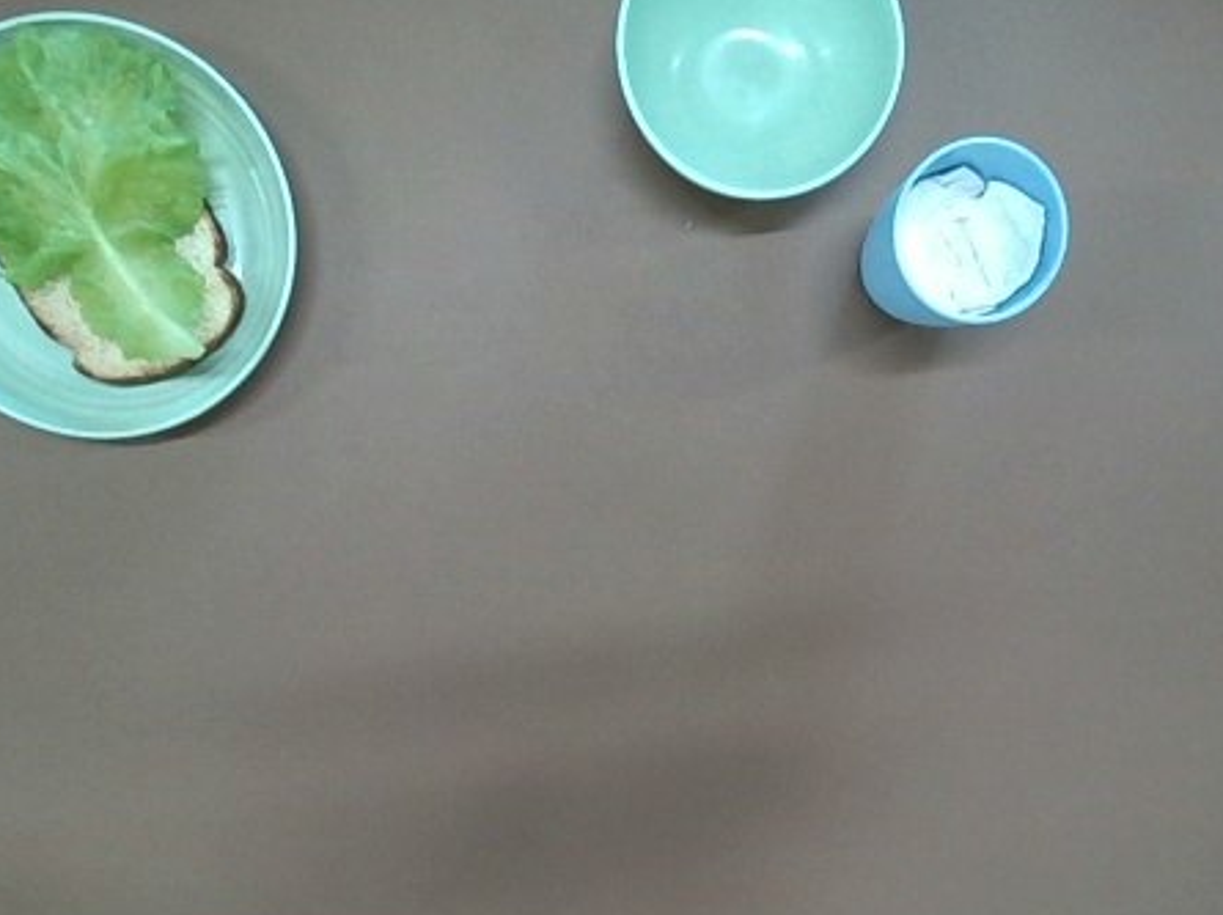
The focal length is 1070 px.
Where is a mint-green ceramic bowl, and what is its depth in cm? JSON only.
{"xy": [762, 42], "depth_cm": 52.7}
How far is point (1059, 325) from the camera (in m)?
0.571
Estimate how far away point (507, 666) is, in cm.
58.6
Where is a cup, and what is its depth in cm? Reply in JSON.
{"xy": [1001, 160], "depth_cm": 47.5}
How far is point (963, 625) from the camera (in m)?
0.596
